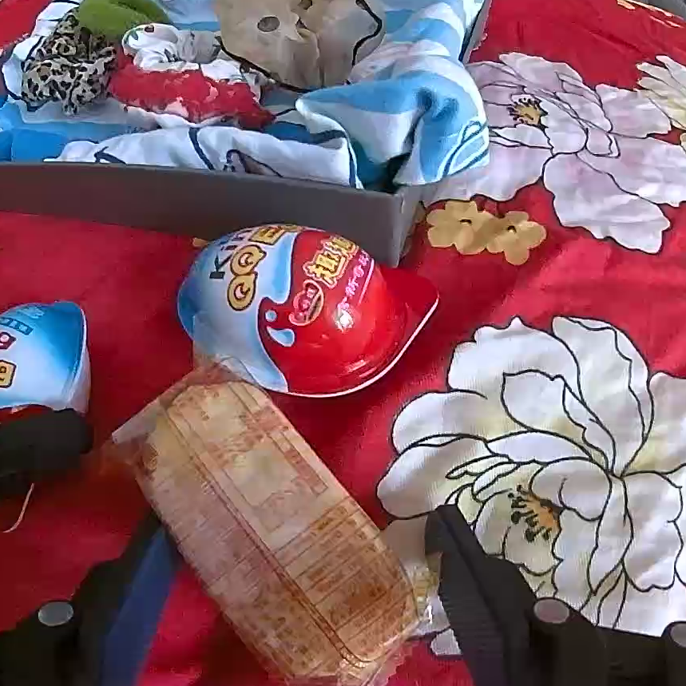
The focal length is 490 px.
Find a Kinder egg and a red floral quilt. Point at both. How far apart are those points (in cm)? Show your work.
Kinder egg: at (303, 311), depth ≈ 12.0 cm
Red floral quilt: at (644, 379), depth ≈ 12.7 cm
Difference in the image plane ≈ 10.8 cm
Depth difference = 12.7 − 12.0 = 0.7 cm
Straight-line distance = √(difference in the image plane² + depth difference²) = √(10.8² + 0.7²) = 10.8 cm
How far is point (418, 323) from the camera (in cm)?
14.0
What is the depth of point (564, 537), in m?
0.11
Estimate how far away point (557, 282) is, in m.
0.14
